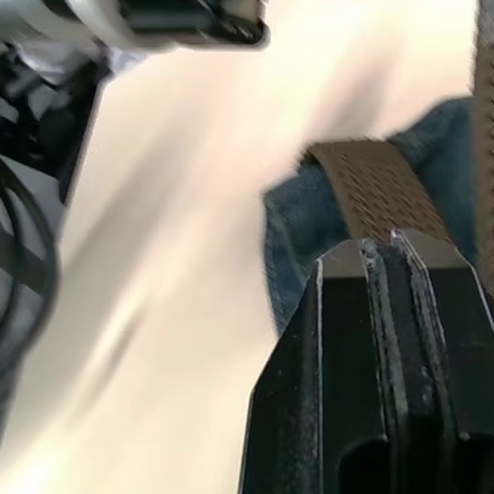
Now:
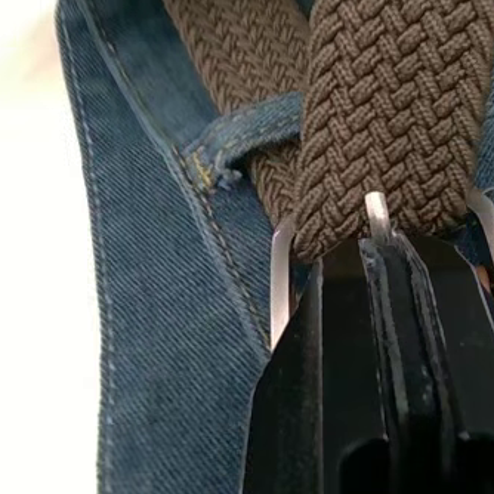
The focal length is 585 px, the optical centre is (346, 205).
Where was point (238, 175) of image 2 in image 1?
hidden
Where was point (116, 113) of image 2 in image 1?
hidden
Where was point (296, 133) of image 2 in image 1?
hidden
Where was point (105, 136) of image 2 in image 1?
hidden
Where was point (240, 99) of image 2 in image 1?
hidden
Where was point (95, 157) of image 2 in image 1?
hidden
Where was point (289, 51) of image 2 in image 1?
hidden
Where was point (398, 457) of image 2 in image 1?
on the gripper
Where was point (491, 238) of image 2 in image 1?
out of view
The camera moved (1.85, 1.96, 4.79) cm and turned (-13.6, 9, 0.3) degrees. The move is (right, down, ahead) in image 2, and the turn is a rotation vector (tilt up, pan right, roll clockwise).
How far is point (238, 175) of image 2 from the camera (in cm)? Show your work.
Same point in image 1: hidden, so can't triangulate
Depth by eye ≈ 13.0 cm
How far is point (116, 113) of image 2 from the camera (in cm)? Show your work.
Same point in image 1: hidden, so can't triangulate
Depth by eye ≈ 17.8 cm
